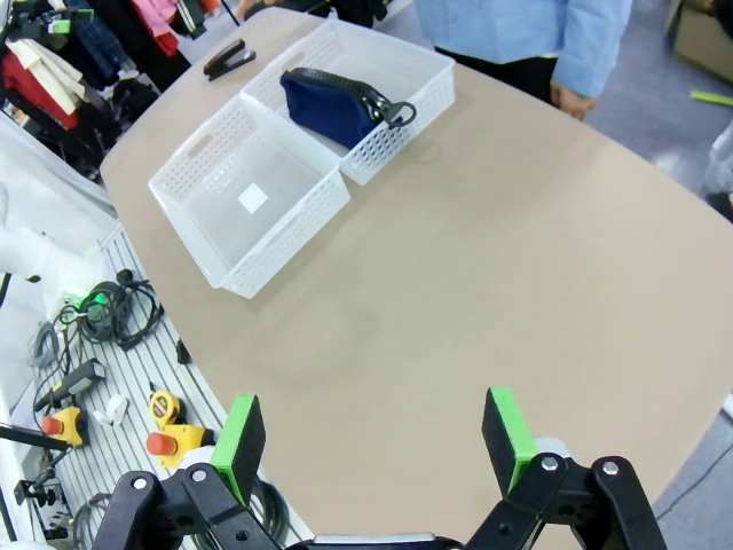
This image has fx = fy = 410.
(1) At what distance from the camera does the baskets @ 288,236 appear?
a. 19.9 in
b. 13.5 in
c. 9.2 in
d. 6.2 in
Solution: a.
(2) At what distance from the camera does the surface at 251,311 appear?
a. 21.0 in
b. 13.2 in
Solution: a.
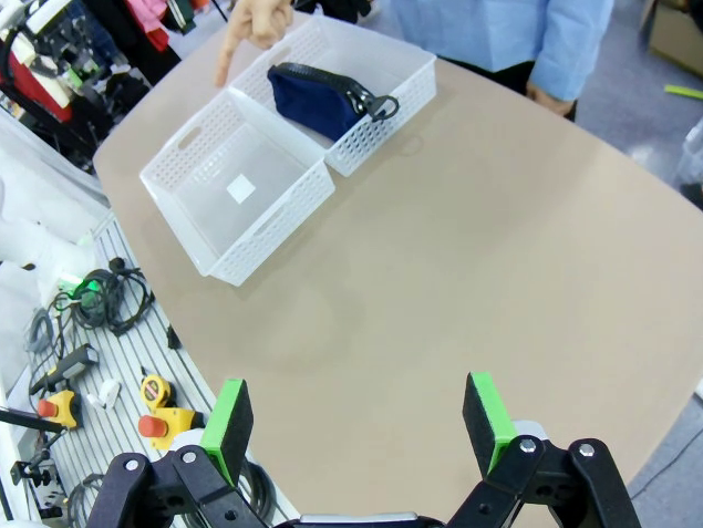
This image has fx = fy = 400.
(3) At what distance from the camera does the pouch @ 324,97 appear?
a. 20.9 in
b. 32.3 in
Solution: a.
(4) At what distance from the camera does the surface at 569,198 appear?
a. 8.6 in
b. 17.1 in
Solution: b.
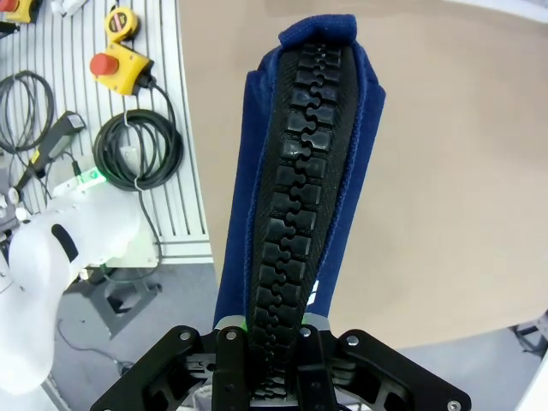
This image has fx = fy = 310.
(5) At what distance from the camera does the navy pouch @ 295,171 appear?
a. 0.9 in
b. 1.7 in
c. 3.4 in
Solution: c.
(6) At what distance from the camera does the surface at 241,21 appear?
a. 12.8 in
b. 1.4 in
c. 6.1 in
d. 3.0 in
Solution: a.
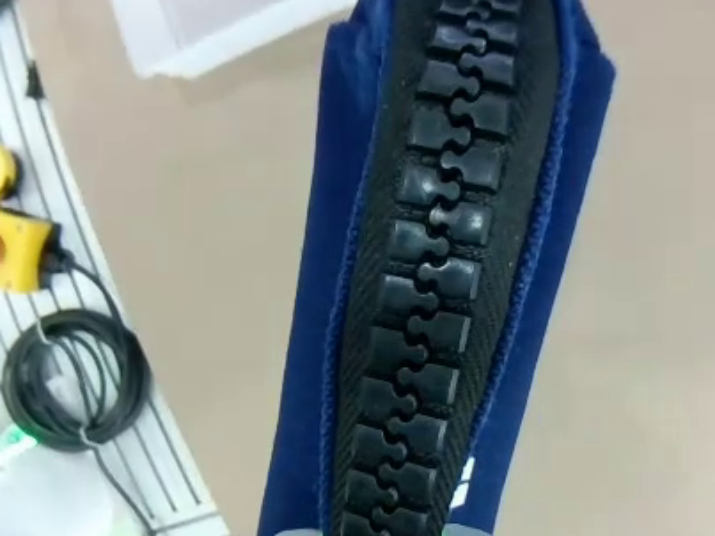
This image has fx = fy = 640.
(7) At what distance from the camera does the surface at 180,281 appear?
a. 18.4 in
b. 8.6 in
Solution: a.
(8) At what distance from the camera does the surface at 297,98 appear?
a. 9.6 in
b. 17.6 in
c. 32.1 in
d. 5.2 in
Solution: b.
